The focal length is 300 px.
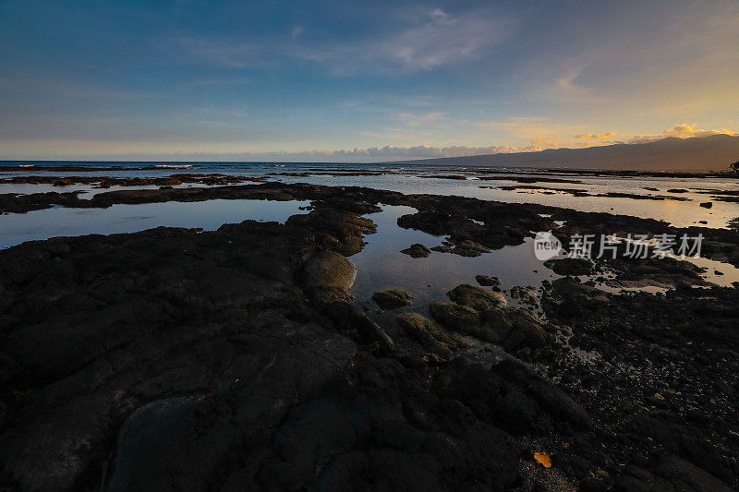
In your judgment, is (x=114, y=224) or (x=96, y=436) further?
(x=114, y=224)

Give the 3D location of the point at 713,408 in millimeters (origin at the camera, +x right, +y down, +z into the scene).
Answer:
(11075, 5233, 9602)

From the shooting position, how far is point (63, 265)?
15.4 metres

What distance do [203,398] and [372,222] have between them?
3211cm

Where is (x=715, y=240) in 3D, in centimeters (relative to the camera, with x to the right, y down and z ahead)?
(3399, -54, 2931)

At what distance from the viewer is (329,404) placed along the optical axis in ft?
26.6

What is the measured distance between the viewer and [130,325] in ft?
36.2

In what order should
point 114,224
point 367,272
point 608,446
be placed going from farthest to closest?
point 114,224 > point 367,272 > point 608,446

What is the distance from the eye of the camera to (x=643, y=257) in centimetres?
2509

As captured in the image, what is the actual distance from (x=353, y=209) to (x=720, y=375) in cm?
4069

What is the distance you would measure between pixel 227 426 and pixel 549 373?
36.5ft

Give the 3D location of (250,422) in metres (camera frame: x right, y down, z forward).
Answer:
(-2.96, 4.40, 7.44)

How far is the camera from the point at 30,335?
989 centimetres

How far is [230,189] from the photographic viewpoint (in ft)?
208

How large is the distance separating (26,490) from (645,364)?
18675 millimetres

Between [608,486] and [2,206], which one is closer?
[608,486]

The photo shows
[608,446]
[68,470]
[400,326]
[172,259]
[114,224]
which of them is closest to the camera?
[68,470]

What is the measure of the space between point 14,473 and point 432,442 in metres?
8.81

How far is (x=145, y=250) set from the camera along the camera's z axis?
18562mm

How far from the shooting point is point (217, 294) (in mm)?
14086

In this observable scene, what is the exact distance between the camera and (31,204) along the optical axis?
4178 cm

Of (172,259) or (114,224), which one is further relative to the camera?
(114,224)

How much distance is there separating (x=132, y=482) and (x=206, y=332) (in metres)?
5.62
